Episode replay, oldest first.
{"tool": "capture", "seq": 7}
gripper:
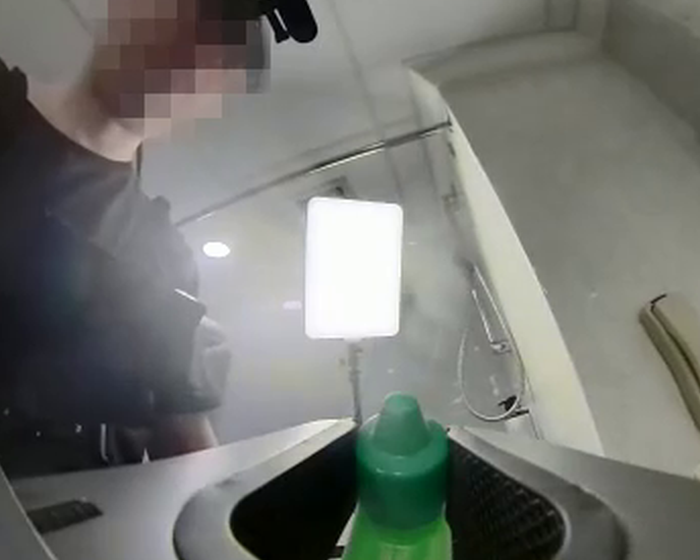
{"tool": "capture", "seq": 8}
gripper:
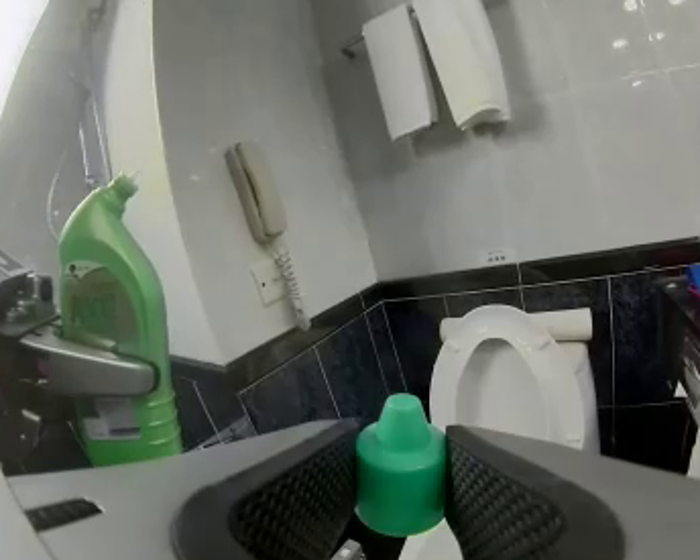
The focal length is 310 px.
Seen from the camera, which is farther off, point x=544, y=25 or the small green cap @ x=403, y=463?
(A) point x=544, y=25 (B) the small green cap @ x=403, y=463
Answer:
A
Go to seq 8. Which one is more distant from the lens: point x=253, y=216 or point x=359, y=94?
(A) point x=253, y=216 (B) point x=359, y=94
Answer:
B
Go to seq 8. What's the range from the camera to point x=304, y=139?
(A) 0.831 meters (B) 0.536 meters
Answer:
A
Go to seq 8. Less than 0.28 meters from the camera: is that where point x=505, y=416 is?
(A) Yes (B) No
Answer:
B
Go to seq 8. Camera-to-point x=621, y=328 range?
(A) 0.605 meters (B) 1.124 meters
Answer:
A
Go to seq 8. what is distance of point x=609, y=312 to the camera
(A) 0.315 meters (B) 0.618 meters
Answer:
B
